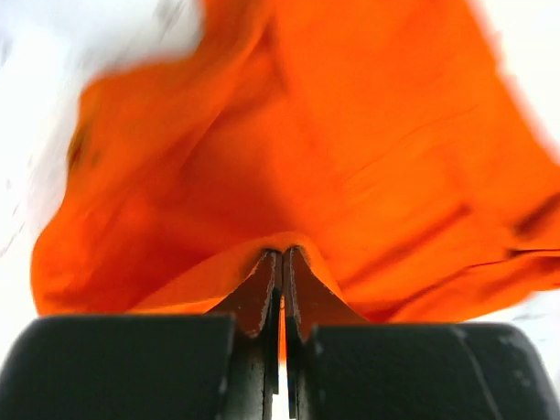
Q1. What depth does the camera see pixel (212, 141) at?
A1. 7.5 inches

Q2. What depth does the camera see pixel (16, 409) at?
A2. 1.2 inches

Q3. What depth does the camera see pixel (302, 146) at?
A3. 8.1 inches

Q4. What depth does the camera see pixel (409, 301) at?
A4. 10.3 inches

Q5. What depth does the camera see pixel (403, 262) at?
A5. 10.0 inches

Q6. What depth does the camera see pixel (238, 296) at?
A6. 3.6 inches

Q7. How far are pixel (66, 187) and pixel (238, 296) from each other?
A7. 4.9 inches

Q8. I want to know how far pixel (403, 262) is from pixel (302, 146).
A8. 4.5 inches

